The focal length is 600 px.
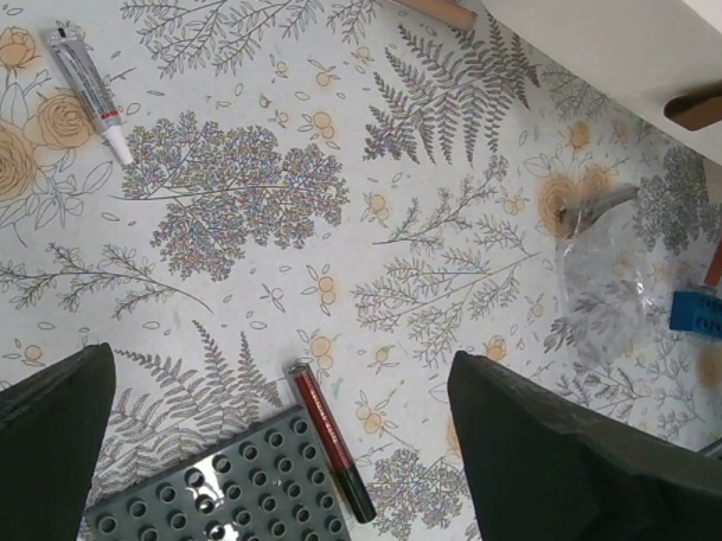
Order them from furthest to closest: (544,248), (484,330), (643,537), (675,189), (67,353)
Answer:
(675,189) > (544,248) > (484,330) > (67,353) > (643,537)

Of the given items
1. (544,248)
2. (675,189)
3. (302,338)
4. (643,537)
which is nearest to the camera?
(643,537)

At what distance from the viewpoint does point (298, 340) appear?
0.345 metres

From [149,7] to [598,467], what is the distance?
309 mm

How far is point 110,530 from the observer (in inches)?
11.03

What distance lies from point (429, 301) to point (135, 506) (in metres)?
0.214

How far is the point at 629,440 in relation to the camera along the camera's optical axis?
0.093m

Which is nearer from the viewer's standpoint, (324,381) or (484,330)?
(324,381)

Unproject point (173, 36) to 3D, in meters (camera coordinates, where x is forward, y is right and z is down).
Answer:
(0.310, -0.099, -0.124)

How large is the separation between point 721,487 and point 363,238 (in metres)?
0.303

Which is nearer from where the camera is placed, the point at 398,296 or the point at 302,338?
the point at 302,338

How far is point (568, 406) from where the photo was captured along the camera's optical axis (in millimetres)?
108

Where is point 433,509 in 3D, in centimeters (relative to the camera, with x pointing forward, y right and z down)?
(39.3, 4.6, 15.7)

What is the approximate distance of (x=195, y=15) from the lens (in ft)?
1.037

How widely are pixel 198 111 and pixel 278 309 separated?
0.117 m

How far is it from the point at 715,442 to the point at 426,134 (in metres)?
0.386

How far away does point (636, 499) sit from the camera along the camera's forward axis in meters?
0.074

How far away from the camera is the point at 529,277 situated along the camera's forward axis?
1.433 ft

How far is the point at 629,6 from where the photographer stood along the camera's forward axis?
28.9 cm

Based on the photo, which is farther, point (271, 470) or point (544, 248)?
point (544, 248)

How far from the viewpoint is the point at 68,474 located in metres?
0.114

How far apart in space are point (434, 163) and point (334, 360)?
14.3 cm

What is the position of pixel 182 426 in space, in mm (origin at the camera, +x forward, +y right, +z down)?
(309, -96, 84)
